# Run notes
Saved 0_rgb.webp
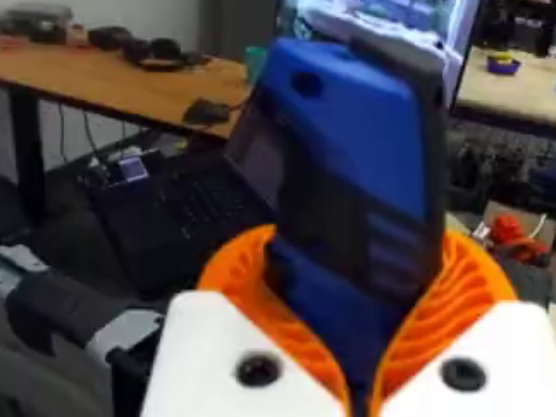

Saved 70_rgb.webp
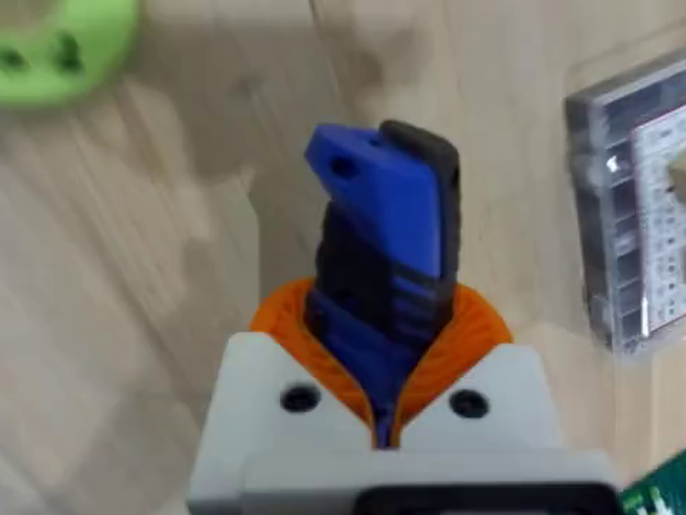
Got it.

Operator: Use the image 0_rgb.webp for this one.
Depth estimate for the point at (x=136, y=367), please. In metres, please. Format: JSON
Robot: {"estimate_m": 0.44}
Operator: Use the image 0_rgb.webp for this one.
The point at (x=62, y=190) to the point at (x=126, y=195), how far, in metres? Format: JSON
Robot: {"estimate_m": 1.91}
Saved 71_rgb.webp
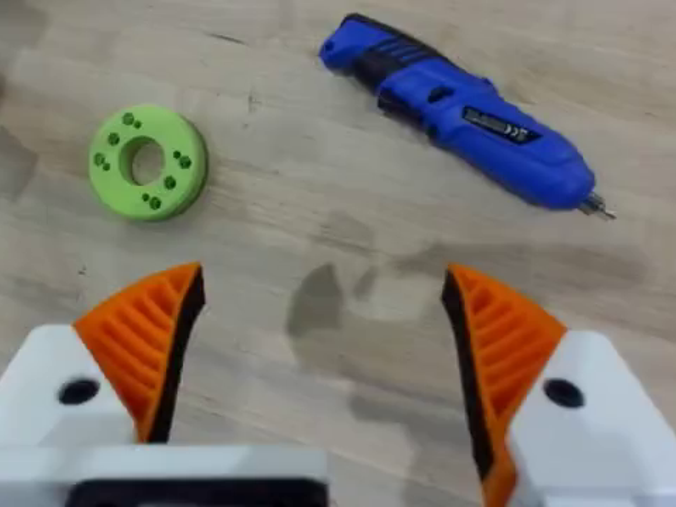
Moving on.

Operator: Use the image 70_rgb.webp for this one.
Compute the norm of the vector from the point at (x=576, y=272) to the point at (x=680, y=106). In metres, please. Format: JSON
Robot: {"estimate_m": 0.12}
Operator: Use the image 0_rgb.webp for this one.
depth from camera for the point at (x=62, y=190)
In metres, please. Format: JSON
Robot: {"estimate_m": 2.88}
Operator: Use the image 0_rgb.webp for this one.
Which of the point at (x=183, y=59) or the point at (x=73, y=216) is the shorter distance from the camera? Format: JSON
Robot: {"estimate": "point at (x=183, y=59)"}
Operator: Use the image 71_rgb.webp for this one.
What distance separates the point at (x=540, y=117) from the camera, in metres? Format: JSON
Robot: {"estimate_m": 0.37}
